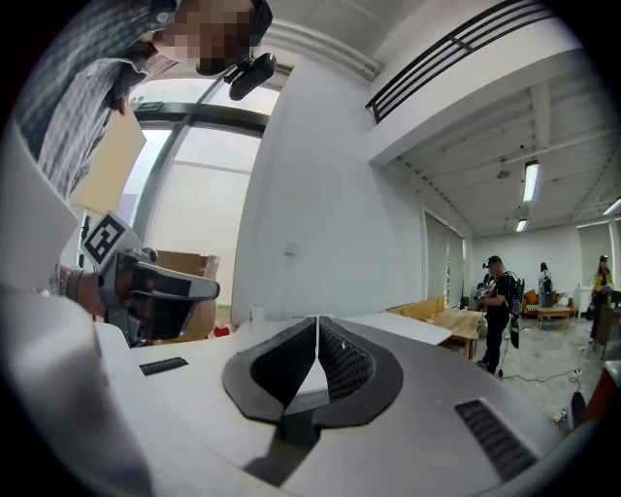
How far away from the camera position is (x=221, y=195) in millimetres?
1159

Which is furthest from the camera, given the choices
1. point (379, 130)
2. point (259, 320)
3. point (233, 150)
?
point (379, 130)

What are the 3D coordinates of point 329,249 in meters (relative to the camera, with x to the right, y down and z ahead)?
(0.111, 0.025, 1.207)

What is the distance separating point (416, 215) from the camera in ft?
6.34

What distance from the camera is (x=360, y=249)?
4.432ft

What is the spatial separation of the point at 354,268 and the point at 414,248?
1148mm

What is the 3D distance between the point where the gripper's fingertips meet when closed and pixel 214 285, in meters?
0.11

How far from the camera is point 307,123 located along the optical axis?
125.3 centimetres

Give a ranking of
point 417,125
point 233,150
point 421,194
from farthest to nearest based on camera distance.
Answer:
point 421,194 → point 233,150 → point 417,125

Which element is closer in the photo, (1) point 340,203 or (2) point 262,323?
(2) point 262,323

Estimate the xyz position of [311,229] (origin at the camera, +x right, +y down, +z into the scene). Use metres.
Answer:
(-0.033, -0.138, 1.158)

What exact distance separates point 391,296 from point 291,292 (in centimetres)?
114.1

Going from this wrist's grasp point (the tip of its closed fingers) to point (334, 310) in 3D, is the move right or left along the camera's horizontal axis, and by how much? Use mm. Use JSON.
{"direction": "right", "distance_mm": 159}

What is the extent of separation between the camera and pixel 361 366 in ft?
0.21

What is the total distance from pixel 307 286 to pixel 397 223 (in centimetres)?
135.2

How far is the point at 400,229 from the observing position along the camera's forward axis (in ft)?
5.52

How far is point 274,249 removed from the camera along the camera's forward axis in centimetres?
101.6

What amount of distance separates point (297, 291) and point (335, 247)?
18.93 inches

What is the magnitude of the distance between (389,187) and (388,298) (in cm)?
134.7

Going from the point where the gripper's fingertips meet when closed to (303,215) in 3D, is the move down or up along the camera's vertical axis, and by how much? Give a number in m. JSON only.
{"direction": "up", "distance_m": 0.297}

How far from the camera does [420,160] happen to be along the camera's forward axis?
5.388 feet

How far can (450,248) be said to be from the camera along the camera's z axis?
10.161 feet

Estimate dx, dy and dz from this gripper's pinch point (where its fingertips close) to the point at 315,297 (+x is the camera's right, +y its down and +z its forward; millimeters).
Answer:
(5, 343, 1004)

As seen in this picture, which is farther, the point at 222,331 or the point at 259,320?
the point at 259,320

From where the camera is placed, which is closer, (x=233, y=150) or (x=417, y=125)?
(x=417, y=125)

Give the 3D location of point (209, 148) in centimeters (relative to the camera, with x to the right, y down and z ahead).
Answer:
(-109.4, -101.3, 113.3)

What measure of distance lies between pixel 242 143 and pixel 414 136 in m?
1.76
